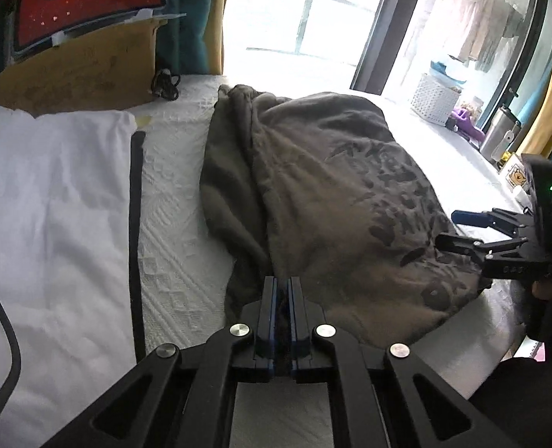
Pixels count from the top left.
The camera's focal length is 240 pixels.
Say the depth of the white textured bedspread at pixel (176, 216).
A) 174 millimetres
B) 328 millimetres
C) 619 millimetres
A)
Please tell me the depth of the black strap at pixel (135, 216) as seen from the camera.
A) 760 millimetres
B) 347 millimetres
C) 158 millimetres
C)
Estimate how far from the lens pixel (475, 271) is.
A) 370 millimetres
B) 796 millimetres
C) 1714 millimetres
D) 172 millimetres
D)
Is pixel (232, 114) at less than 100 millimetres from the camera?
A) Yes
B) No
B)
